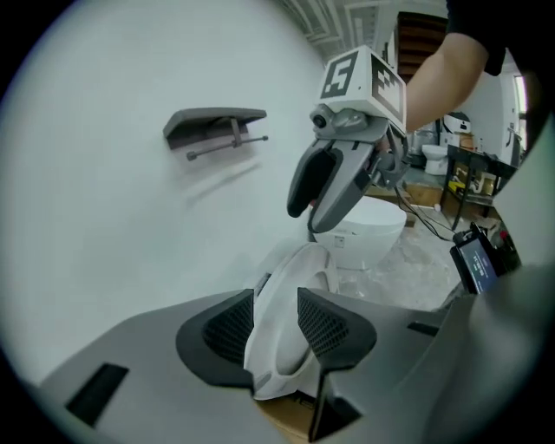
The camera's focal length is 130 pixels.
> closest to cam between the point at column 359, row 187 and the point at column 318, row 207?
the point at column 359, row 187
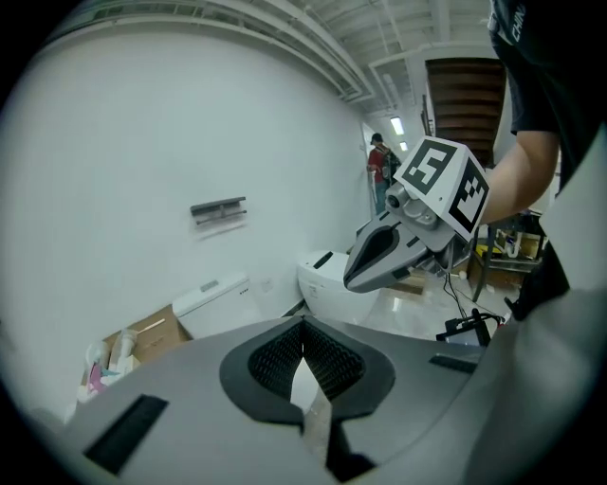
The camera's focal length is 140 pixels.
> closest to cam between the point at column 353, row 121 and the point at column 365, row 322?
the point at column 365, row 322
